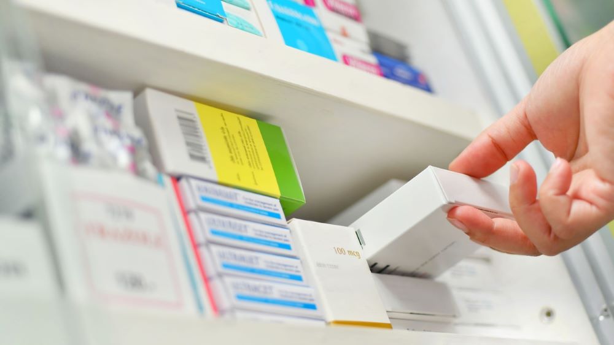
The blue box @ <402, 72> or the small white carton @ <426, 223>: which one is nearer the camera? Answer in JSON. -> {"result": "small white carton"}
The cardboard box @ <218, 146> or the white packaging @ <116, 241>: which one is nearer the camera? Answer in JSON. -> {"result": "white packaging"}
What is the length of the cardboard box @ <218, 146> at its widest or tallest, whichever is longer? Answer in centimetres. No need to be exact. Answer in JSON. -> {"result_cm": 11}
